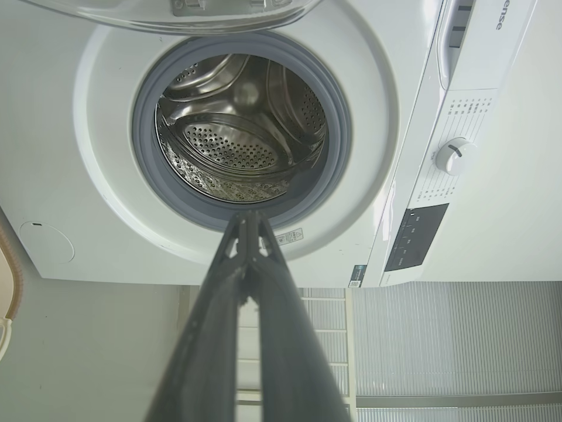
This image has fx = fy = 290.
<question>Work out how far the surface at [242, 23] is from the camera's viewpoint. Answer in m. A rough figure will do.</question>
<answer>0.36 m</answer>
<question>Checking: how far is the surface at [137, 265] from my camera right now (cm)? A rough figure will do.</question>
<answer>57 cm</answer>
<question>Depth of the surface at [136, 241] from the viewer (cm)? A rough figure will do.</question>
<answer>53 cm</answer>
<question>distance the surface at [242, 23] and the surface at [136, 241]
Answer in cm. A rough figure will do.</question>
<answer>42 cm</answer>
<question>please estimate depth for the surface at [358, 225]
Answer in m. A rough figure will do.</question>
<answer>0.54 m</answer>
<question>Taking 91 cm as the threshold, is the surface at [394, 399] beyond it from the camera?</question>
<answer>Yes</answer>
